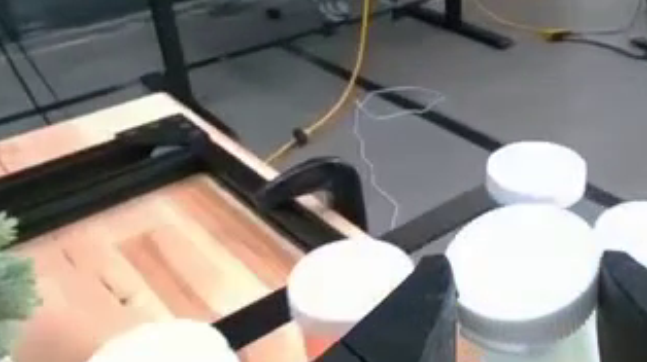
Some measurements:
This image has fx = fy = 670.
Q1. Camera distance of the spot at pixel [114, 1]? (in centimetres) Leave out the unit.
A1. 358.8

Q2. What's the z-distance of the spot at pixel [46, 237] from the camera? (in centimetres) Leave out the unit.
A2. 54.6

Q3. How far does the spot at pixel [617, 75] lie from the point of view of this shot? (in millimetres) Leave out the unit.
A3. 2573

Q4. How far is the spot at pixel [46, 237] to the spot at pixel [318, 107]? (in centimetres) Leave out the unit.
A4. 204.2

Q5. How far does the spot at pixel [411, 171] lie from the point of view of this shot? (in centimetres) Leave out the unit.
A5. 210.2

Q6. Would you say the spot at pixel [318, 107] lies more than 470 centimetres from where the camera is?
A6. No.

